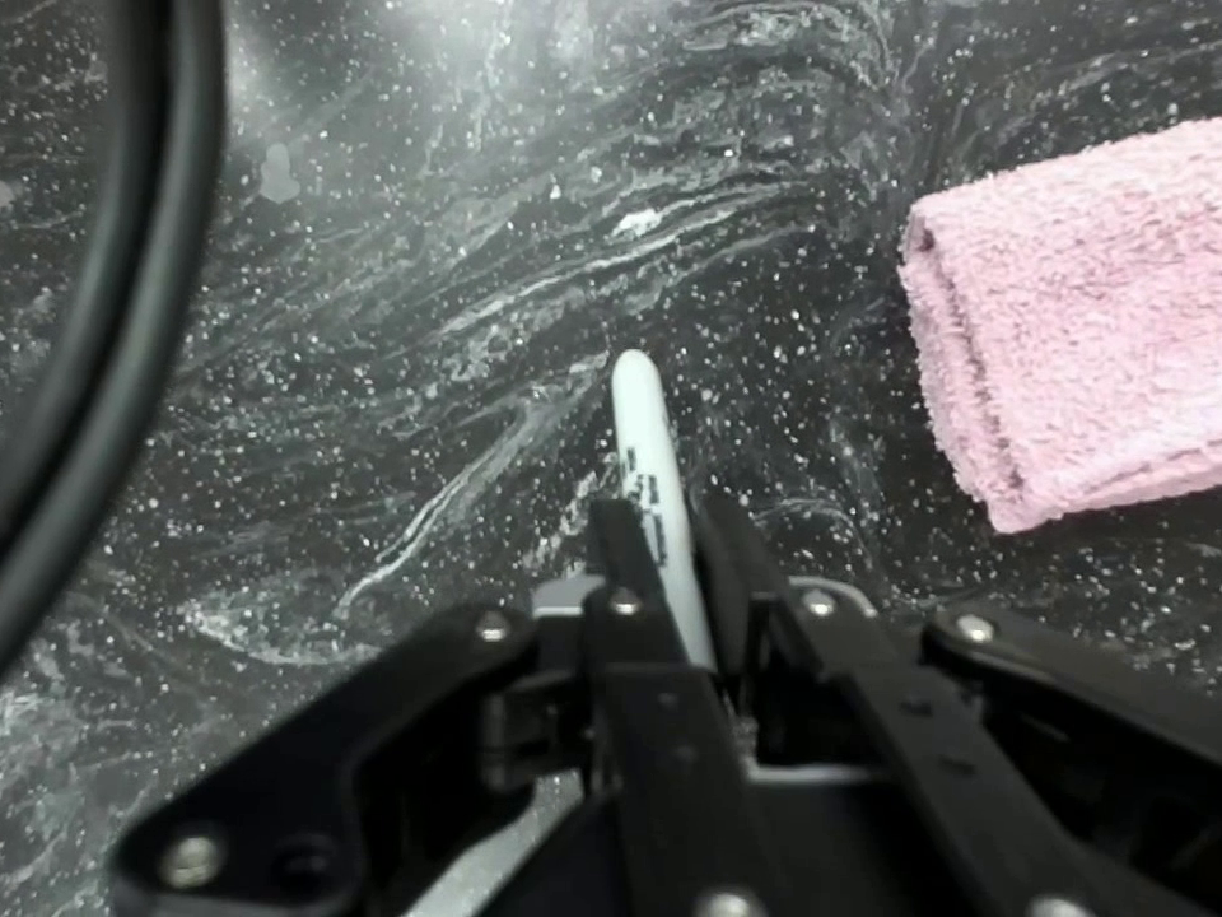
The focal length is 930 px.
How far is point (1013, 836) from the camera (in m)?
0.077
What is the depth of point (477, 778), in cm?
12.1
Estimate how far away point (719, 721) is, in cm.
9.5
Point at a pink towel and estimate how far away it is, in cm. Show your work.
Position in the image: (1102, 265)
Endpoints: (1088, 150), (1166, 495)
Size in the image = √((1166 - 1088)² + (495 - 150)²) = 354 px
Physical size ≈ 7.7 cm
Depth = focal length × physical size / size in the image = 930 × 7.7 / 354 = 20.2 cm
